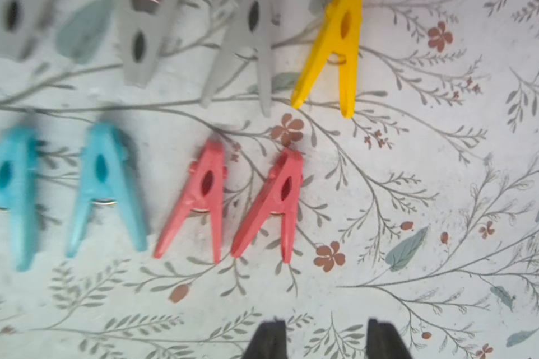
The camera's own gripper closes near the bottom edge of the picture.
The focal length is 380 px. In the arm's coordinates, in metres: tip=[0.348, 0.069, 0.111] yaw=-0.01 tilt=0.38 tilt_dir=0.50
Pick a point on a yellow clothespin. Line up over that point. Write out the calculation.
Yellow clothespin: pixel (329, 45)
Where the gripper would land: (264, 192)
Error right in the image ≈ 0.030 m
Error up in the image ≈ 0.063 m
Image right, in the arm's axes = (cos(yaw), sin(yaw)) = (cos(-0.01), sin(-0.01)) = (1.000, -0.010)
Image up, in the arm's axes = (-sin(yaw), cos(yaw)) = (0.010, 1.000)
Move = error right × image right + error up × image up = 0.030 × (1.000, -0.010) + 0.063 × (0.010, 1.000) = (0.031, 0.063) m
Goal = tip + move = (0.348, 0.069) + (0.031, 0.063) = (0.379, 0.132) m
Distance to move = √(0.031² + 0.063²) = 0.070 m
Already lined up (within 0.02 m)? 0.070 ≥ 0.02, so no
